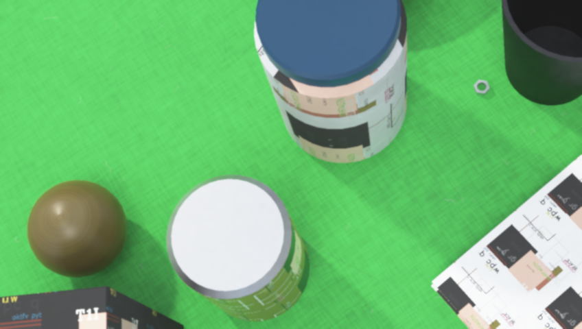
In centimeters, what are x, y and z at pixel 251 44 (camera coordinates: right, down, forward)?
(-3.0, -9.1, 66.2)

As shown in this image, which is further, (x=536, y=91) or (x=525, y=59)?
(x=536, y=91)

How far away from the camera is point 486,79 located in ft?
2.069

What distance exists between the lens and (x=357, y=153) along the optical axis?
1.977ft

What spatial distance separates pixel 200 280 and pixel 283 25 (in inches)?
6.02

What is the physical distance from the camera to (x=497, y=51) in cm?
63.6

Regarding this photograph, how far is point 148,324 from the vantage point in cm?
51.7

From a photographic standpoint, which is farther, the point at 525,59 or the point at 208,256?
the point at 525,59

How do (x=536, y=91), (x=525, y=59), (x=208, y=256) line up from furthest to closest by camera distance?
(x=536, y=91), (x=525, y=59), (x=208, y=256)

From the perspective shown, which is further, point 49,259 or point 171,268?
point 171,268

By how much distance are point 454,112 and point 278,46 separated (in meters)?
0.184

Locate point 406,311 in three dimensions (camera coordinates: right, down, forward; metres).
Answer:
(0.078, 0.099, 0.589)

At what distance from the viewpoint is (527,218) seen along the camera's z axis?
0.580 metres

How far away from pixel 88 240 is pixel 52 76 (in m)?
0.166

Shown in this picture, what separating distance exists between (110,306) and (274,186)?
0.202m

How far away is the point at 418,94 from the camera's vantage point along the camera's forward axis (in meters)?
0.633

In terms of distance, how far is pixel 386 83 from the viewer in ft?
1.683

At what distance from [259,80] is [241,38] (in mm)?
38

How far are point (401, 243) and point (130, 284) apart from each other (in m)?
0.192

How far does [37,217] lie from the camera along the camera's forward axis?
1.885ft

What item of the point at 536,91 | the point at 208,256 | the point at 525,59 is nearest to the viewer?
the point at 208,256

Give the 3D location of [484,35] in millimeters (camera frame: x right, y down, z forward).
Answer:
(142, -95, 641)

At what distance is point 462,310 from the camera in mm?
568
